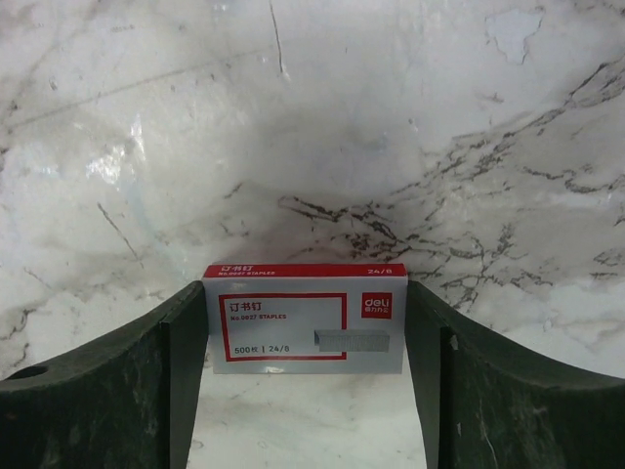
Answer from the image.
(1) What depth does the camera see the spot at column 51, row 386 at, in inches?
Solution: 2.4
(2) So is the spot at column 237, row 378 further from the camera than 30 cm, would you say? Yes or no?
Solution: no
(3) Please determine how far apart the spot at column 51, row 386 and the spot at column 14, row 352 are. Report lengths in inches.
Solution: 5.4
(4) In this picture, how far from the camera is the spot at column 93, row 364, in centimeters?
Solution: 7.8
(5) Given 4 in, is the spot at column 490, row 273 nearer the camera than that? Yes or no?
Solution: no
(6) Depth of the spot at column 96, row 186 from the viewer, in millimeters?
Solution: 144
